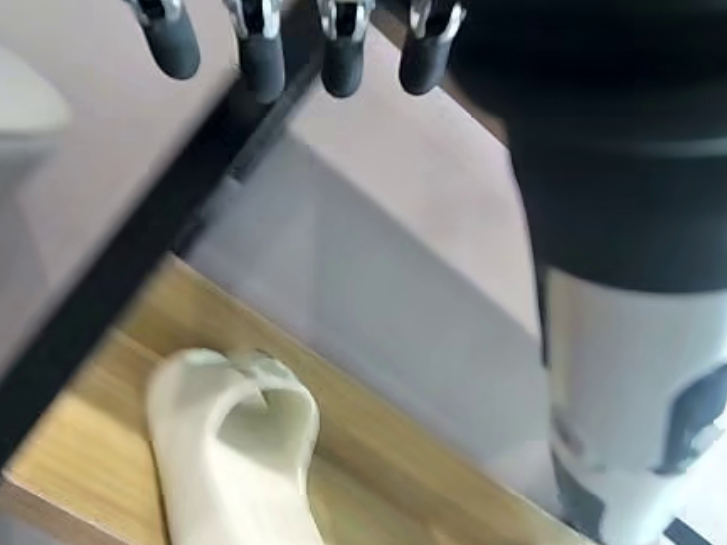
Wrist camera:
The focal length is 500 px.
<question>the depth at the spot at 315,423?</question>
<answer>0.311 meters.</answer>
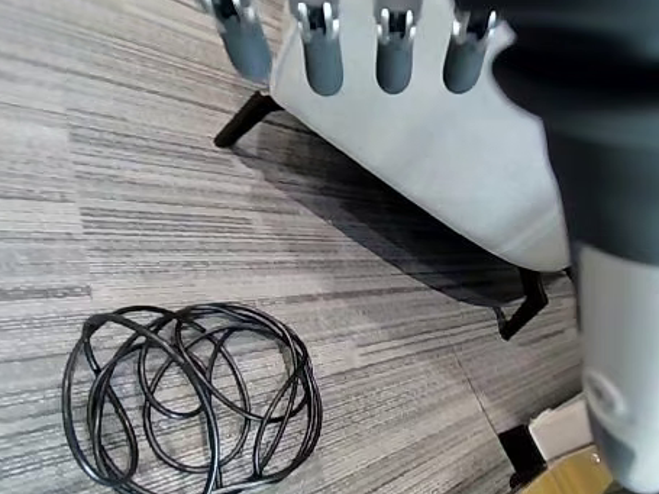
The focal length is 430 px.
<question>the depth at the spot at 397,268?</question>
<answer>0.648 meters.</answer>
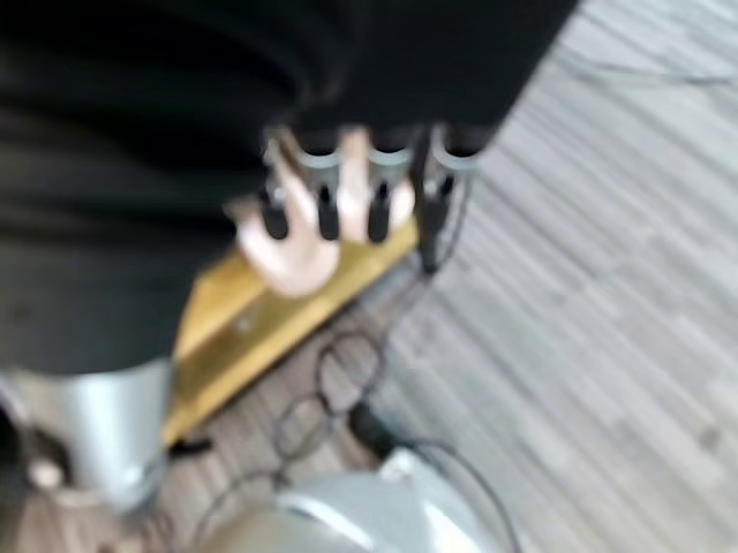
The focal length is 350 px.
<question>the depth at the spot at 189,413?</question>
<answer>0.525 meters.</answer>
